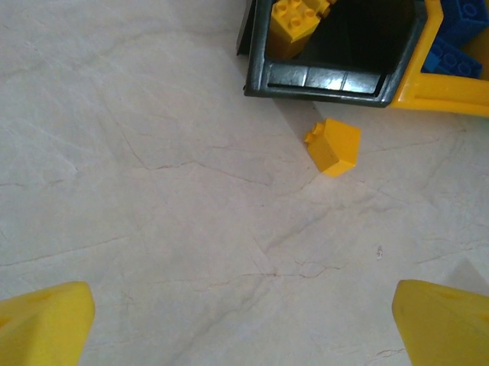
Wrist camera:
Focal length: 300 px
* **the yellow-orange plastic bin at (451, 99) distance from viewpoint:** 24.6cm
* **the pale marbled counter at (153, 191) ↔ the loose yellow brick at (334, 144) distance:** 13.5cm
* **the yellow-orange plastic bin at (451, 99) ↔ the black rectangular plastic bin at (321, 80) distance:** 11.7cm
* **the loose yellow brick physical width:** 4.4cm
